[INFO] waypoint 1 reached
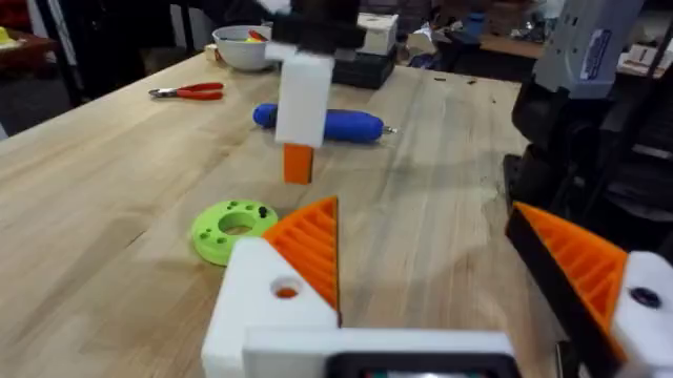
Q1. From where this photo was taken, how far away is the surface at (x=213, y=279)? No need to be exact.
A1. 36 cm

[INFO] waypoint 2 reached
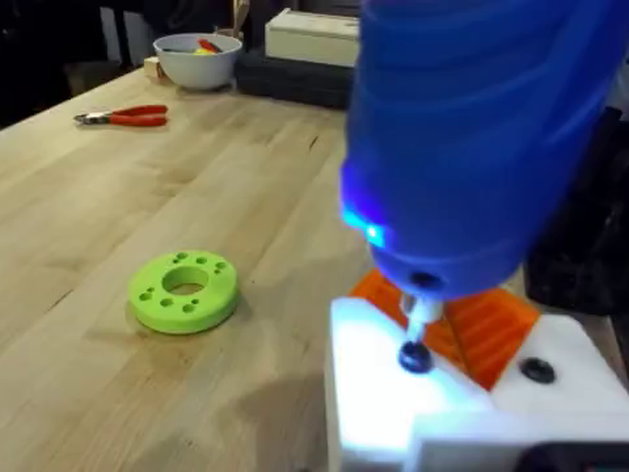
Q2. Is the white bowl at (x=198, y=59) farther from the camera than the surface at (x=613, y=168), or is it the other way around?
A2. The white bowl at (x=198, y=59)

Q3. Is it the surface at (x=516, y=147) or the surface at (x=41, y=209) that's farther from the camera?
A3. The surface at (x=41, y=209)

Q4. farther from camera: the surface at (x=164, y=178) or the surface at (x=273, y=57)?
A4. The surface at (x=273, y=57)

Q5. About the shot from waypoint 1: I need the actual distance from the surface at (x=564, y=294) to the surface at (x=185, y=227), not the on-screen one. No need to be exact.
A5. 37 cm

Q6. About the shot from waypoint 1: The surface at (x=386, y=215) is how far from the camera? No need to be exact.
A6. 46 cm

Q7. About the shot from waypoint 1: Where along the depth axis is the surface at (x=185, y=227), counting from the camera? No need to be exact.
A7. 42 cm

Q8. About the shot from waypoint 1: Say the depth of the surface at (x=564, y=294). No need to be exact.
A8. 15 cm

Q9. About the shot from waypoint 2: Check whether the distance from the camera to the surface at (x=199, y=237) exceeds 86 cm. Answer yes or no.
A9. No

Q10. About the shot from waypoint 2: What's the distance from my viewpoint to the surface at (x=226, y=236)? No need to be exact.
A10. 49 cm

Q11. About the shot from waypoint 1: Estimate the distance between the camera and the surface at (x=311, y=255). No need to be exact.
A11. 16 cm

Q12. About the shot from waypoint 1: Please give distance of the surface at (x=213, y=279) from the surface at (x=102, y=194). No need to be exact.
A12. 21 cm

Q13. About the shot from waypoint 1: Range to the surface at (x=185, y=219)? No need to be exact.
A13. 43 cm

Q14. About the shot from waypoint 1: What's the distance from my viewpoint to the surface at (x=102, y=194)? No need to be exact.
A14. 46 cm

